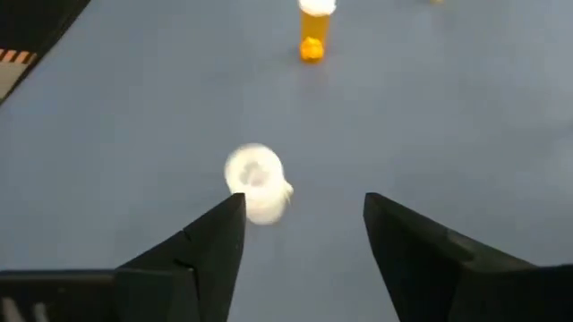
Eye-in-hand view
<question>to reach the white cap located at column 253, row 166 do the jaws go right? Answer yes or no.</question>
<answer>no</answer>
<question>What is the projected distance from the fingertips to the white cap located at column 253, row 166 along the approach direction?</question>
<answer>5.1 cm ahead.</answer>
